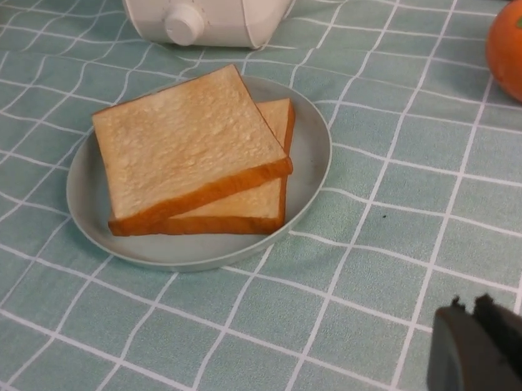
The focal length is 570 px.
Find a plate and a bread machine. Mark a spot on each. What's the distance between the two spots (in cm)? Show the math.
Plate: pixel (167, 252), depth ≈ 36.5 cm
Bread machine: pixel (211, 11), depth ≈ 46.1 cm
Offset across the image ≈ 19.1 cm
Depth offset = 46.1 - 36.5 = 9.6 cm
Distance = sqrt(offset across the image^2 + depth offset^2) = sqrt(19.1^2 + 9.6^2) = 21.4 cm
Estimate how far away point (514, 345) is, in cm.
9.3
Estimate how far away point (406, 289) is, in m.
0.32
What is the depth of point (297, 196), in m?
0.38
